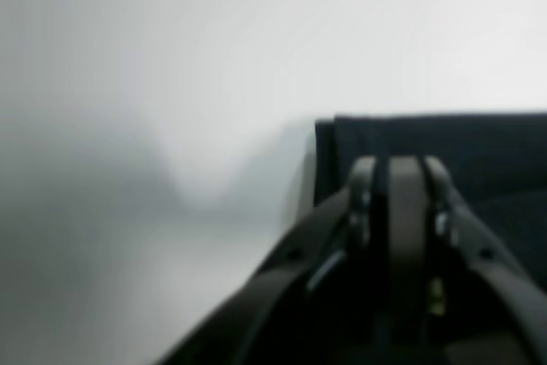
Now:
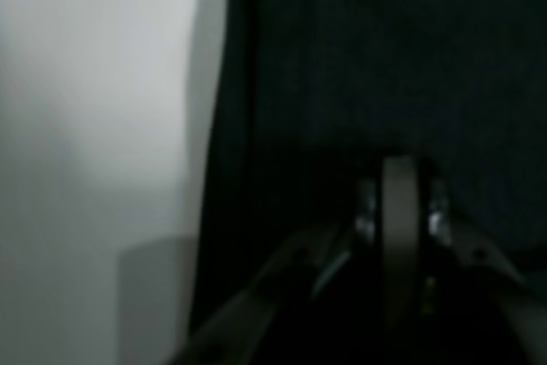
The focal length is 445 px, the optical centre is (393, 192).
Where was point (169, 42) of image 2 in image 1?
[259, 178]
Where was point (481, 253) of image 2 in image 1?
on the gripper
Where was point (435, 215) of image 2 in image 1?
on the gripper
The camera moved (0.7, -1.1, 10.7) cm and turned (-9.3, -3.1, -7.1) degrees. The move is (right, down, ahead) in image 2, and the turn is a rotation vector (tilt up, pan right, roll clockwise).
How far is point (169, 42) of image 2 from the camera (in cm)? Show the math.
In image 1: (259, 178)
Lens distortion: small
With the camera's turn undone = (259, 178) rotated by (9.3, 3.1, 7.1) degrees = (290, 90)
Disparity in x = 290 − 169 = 121 px
Pixels from centre = 290 − 393 = -103 px
Depth = (focal length × move right − pixels from centre × move ahead) ÷ disparity = (445 × 0.7 − (-103) × 10.7) ÷ 121 = (311.5 − (-1102.1)) ÷ 121 = 1413.6 ÷ 121 = 11.7 cm
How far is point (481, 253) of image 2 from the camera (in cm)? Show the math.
In image 1: it moves with the camera, so can't triangulate
Depth by eye ≈ 8.9 cm
